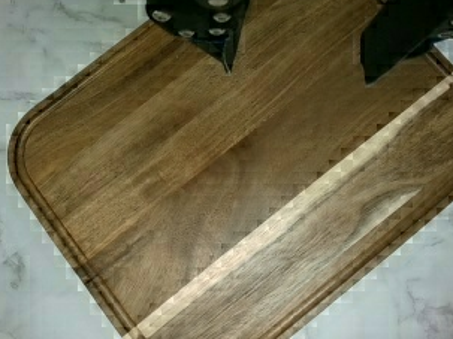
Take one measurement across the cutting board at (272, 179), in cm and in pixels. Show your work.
Physical size ≈ 30.8 cm
Endpoints: (157, 28), (352, 284)
Apparent size = sqrt((352 - 157)^2 + (284 - 28)^2) = 322 px
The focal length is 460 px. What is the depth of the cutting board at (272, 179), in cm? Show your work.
Depth = focal length * physical size / apparent size = 460 * 30.8 / 322 = 44.0 cm
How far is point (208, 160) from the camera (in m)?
0.438
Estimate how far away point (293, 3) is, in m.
0.462
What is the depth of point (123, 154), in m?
0.444
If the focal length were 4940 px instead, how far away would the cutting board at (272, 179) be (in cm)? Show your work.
Depth = focal length * physical size / apparent size = 4940 * 30.8 / 322 = 472.5 cm
